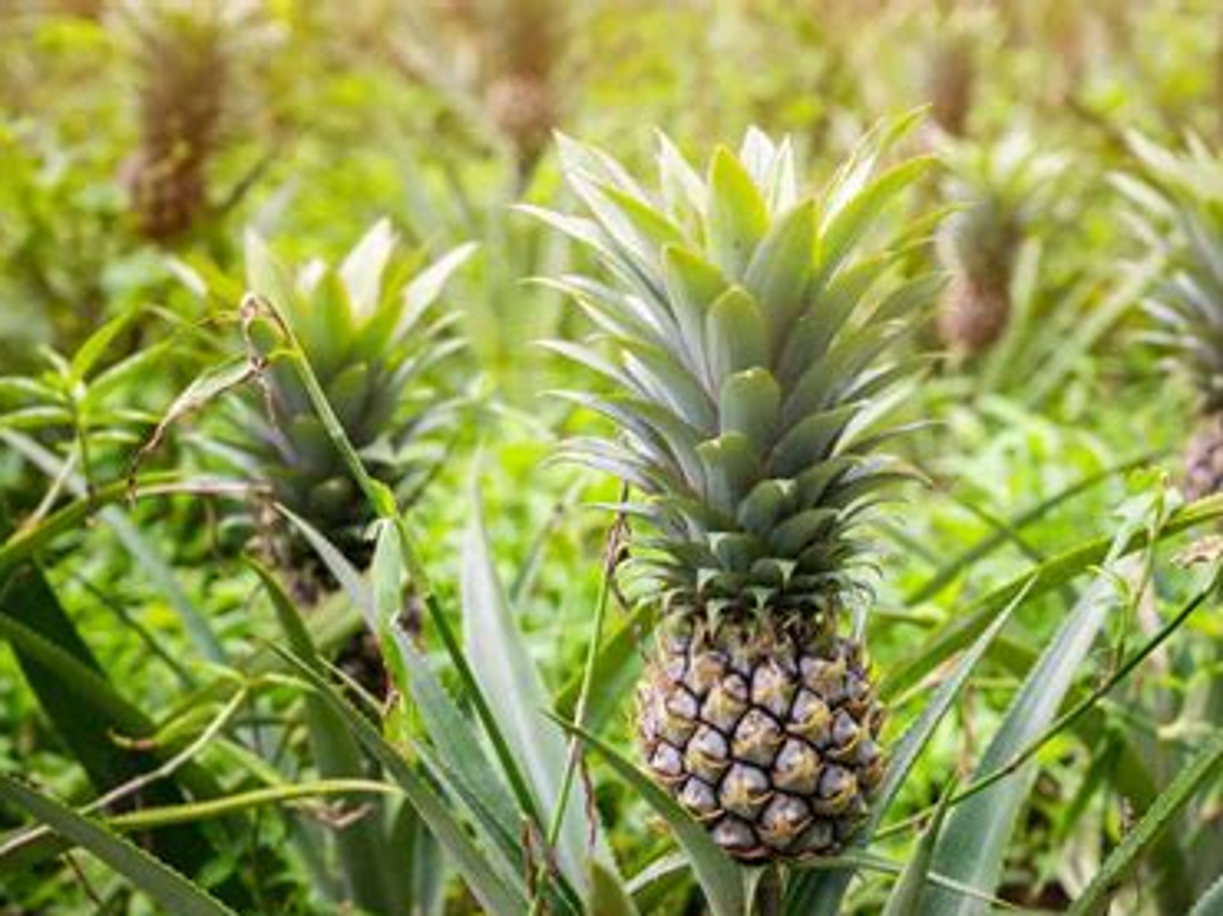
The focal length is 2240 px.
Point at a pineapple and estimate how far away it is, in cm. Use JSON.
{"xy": [751, 471], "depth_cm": 93.7}
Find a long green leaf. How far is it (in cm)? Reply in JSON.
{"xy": [1168, 530], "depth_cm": 97.4}
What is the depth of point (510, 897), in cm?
92.5
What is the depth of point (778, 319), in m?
0.925
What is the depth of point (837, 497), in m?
0.955
